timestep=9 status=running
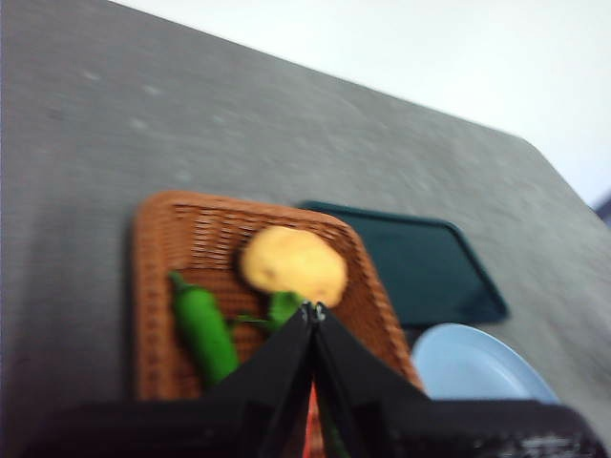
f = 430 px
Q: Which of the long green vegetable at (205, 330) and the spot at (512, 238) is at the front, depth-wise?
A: the long green vegetable at (205, 330)
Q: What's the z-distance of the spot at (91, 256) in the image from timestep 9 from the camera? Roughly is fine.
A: 34 centimeters
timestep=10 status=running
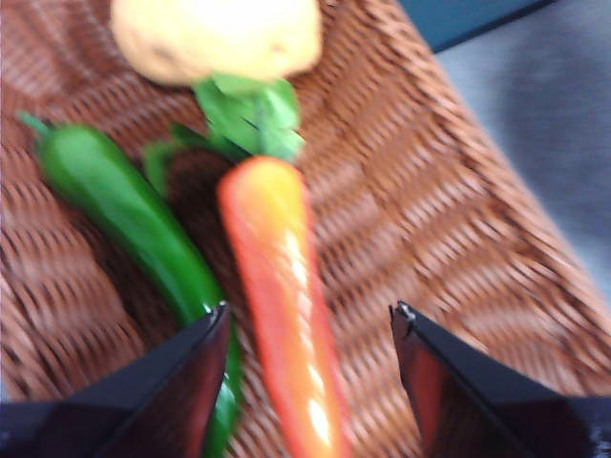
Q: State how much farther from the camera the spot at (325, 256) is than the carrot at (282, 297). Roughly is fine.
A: 4 centimeters
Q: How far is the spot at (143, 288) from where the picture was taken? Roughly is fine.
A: 20 centimeters
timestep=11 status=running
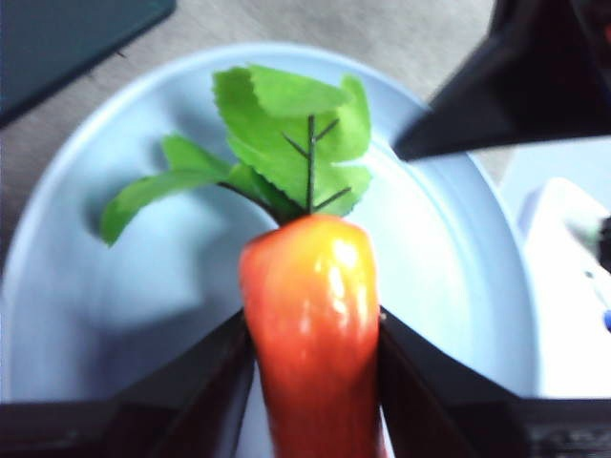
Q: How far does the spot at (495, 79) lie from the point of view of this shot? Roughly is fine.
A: 13 centimeters
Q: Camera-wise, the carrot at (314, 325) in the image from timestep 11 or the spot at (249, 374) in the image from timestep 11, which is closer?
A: the carrot at (314, 325) in the image from timestep 11
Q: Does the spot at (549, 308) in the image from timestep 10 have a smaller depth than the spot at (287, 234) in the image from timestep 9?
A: yep
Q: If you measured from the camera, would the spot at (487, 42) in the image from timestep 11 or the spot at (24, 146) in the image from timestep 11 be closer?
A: the spot at (487, 42) in the image from timestep 11
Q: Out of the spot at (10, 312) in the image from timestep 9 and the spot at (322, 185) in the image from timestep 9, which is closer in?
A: the spot at (10, 312) in the image from timestep 9
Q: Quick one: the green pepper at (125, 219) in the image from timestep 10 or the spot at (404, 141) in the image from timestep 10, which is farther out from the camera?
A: the spot at (404, 141) in the image from timestep 10
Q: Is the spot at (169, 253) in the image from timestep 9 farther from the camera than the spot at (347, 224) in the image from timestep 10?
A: yep
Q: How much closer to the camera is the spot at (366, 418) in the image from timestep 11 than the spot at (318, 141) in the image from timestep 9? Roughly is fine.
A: 52 centimeters
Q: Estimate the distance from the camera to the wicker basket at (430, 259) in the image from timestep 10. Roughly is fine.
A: 21 centimeters
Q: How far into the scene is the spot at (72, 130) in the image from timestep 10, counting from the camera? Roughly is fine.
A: 19 centimeters
